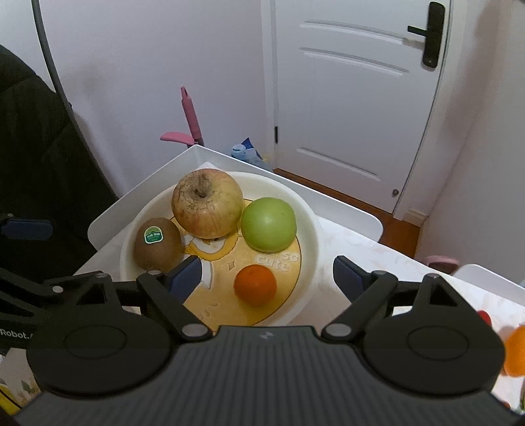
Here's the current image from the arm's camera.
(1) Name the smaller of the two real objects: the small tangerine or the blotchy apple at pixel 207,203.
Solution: the small tangerine
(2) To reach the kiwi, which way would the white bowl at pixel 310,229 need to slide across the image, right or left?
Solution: left
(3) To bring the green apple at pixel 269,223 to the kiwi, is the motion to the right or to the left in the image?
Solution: left
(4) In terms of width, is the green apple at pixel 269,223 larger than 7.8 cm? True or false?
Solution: false
